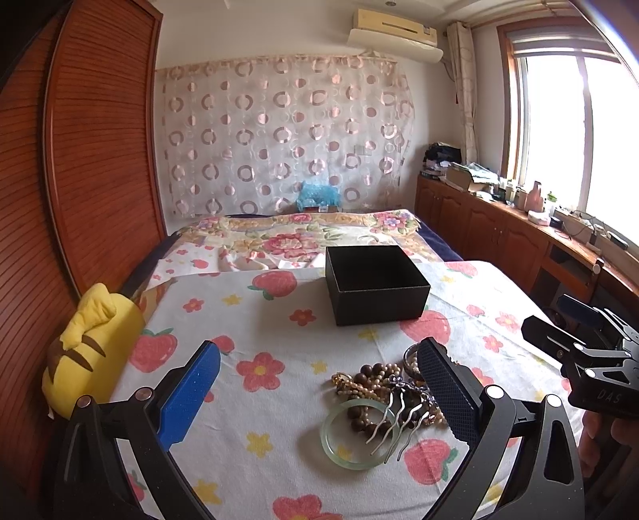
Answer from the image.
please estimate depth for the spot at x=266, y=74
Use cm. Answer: Roughly 151.1 centimeters from the viewpoint.
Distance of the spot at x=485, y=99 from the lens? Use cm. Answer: That's 136.1 centimeters.
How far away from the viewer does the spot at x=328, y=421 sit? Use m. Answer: Maybe 0.200 meters.
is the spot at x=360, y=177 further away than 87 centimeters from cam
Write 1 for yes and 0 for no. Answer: 1
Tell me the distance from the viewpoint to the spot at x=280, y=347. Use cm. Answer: It's roughly 28.7 centimeters from the lens.
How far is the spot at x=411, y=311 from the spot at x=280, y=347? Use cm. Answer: It's about 18.1 centimeters.
